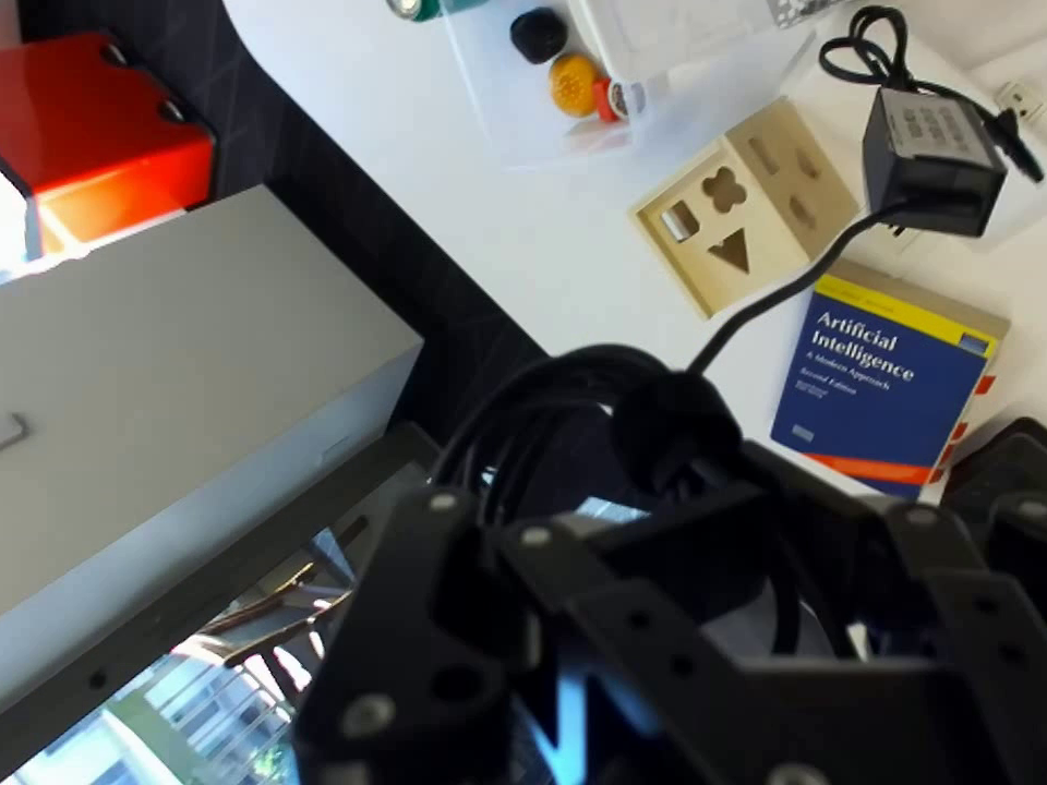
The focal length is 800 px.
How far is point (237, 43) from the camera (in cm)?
232.8
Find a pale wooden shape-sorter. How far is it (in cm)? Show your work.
Pixel: (793, 210)
Opposite edges: (670, 265), (826, 157)
Apparent span = √((826 - 670)² + (265 - 157)²) = 190 px
Real span ≈ 18.3 cm
Depth = focal length · real span / apparent span = 800 · 18.3 / 190 = 77.1 cm
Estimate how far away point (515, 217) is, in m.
1.06
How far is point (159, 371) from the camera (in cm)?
200.7
